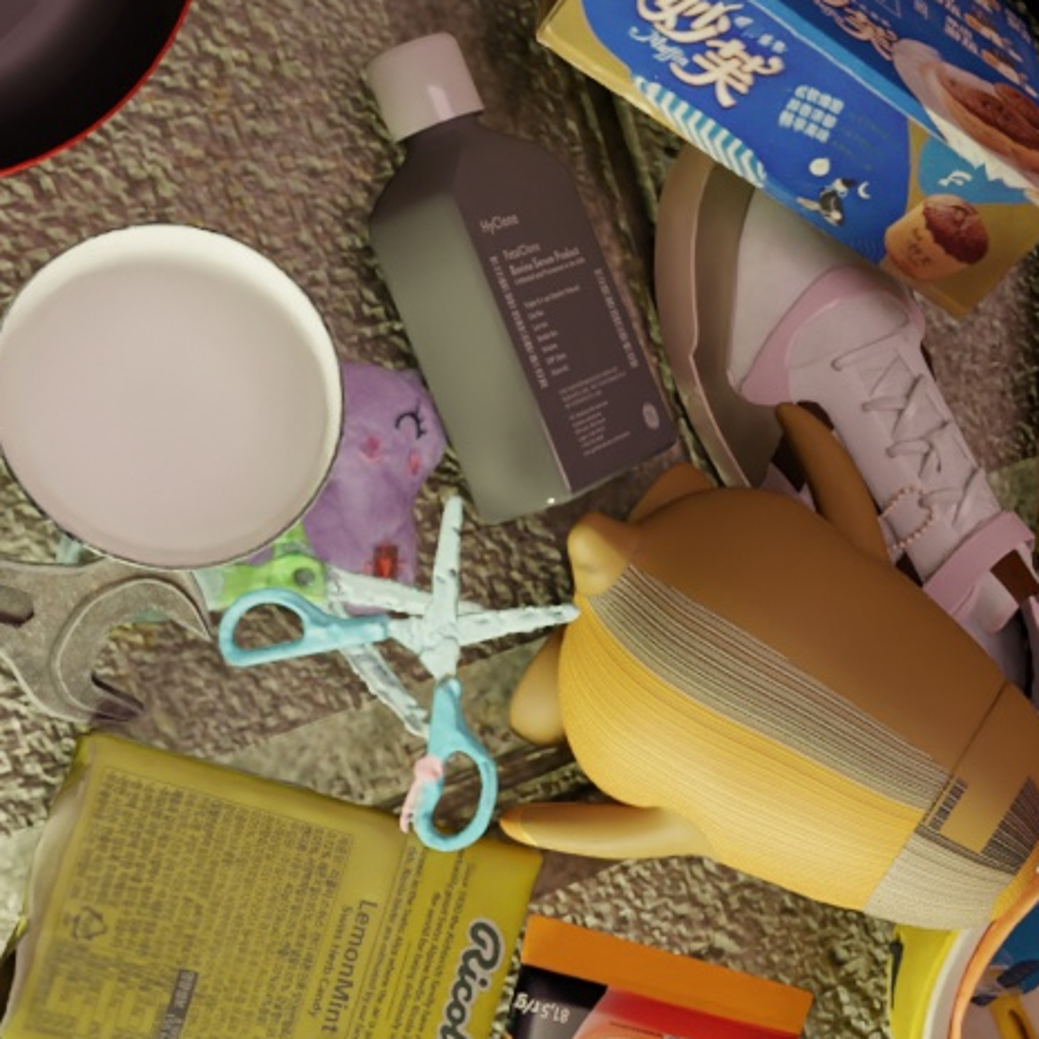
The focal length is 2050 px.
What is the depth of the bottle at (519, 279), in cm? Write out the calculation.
Edge pixels: (401, 43), (581, 496)
Real size parallel to the image plane ≈ 18.5 cm
Size in the image = √((581 − 401)² + (496 − 43)²) = 487 px
Depth = focal length × real size / size in the image = 2050 × 18.5 / 487 = 77.9 cm
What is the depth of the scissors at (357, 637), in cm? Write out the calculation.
Edge pixels: (236, 597), (485, 832)
Real size parallel to the image plane ≈ 12.2 cm
Size in the image = √((485 − 236)² + (832 − 597)²) = 342 px
Depth = focal length × real size / size in the image = 2050 × 12.2 / 342 = 73.1 cm
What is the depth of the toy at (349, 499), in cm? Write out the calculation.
Edge pixels: (361, 362), (228, 603)
Real size parallel to the image plane ≈ 10.3 cm
Size in the image = √((361 − 228)² + (603 − 362)²) = 275 px
Depth = focal length × real size / size in the image = 2050 × 10.3 / 275 = 76.8 cm
